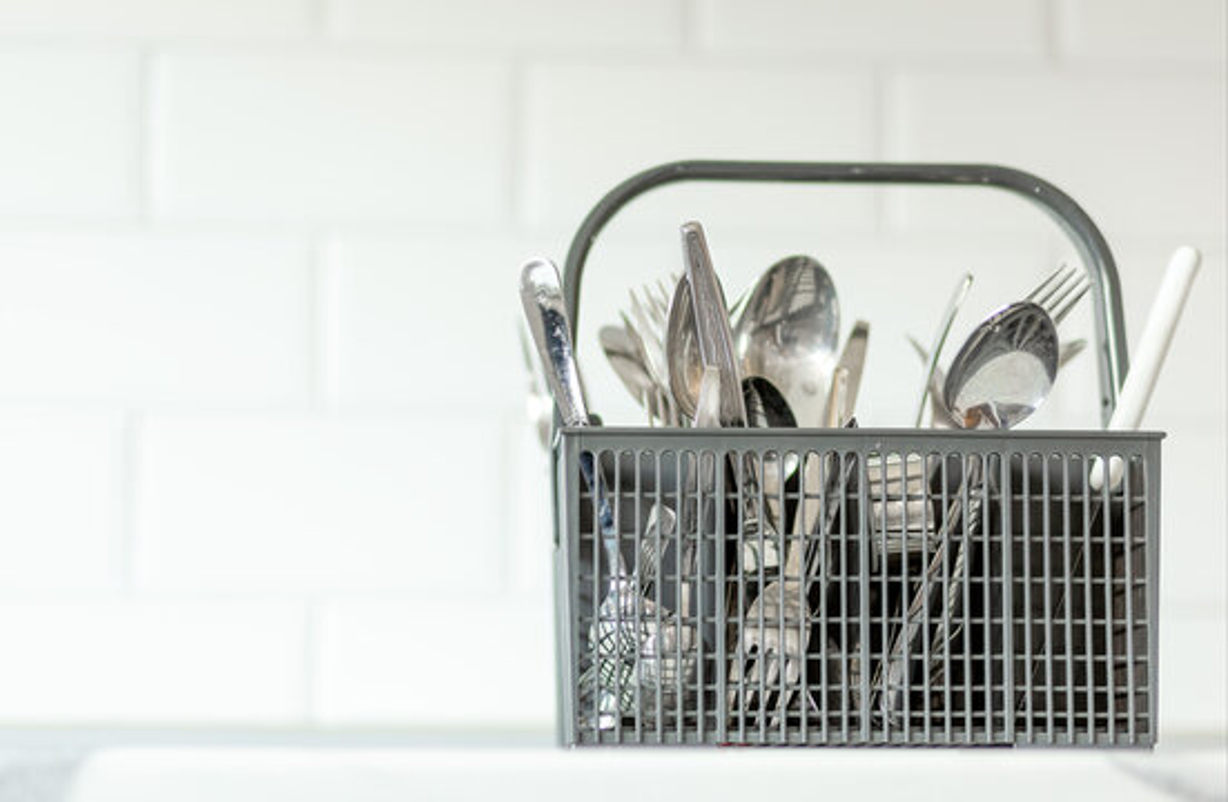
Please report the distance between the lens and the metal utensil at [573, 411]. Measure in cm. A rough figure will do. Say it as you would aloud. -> One hundred fourteen centimetres
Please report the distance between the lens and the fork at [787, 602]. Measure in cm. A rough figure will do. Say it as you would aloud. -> One hundred ten centimetres
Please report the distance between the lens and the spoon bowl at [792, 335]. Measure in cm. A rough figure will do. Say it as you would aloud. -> One hundred twenty-two centimetres
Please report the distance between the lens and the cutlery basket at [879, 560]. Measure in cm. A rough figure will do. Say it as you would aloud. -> One hundred eleven centimetres
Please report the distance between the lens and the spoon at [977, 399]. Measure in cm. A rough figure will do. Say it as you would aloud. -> One hundred eighteen centimetres
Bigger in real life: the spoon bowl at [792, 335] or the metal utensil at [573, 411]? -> The metal utensil
